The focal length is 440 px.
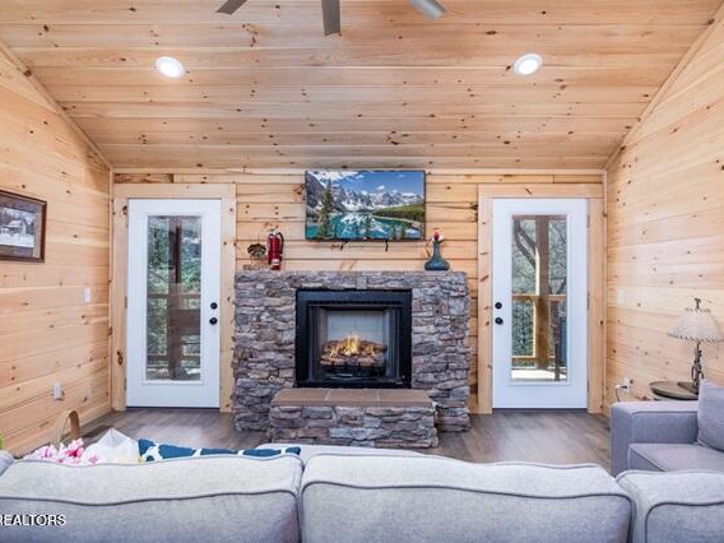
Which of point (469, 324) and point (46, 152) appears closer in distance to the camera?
point (46, 152)

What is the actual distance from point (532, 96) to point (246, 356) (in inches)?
122

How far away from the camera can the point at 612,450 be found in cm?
243

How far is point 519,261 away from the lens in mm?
4168

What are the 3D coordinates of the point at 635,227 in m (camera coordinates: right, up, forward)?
(2.25, 0.36, 3.65)

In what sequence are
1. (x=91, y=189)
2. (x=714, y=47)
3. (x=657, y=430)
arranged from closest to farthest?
1. (x=657, y=430)
2. (x=714, y=47)
3. (x=91, y=189)

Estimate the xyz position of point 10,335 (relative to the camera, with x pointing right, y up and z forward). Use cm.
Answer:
(-238, -44, 302)

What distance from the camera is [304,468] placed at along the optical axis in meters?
1.03

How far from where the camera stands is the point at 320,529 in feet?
2.97

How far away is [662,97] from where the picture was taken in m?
3.31

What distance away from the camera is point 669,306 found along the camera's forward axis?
10.5 ft

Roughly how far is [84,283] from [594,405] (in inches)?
185

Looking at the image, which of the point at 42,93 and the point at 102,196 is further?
the point at 102,196

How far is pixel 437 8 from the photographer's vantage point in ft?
6.97

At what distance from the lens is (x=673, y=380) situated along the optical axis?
3166mm

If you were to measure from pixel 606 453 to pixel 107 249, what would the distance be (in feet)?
14.8

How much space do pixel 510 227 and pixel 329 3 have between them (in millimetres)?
2734

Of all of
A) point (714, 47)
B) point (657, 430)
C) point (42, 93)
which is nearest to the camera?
point (657, 430)

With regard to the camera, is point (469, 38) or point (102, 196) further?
point (102, 196)

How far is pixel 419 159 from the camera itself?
4086 mm

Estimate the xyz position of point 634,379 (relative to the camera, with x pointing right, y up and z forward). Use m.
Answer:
(2.24, -0.89, 3.67)

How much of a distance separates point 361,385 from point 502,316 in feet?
4.86

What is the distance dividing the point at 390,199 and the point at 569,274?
5.95 ft
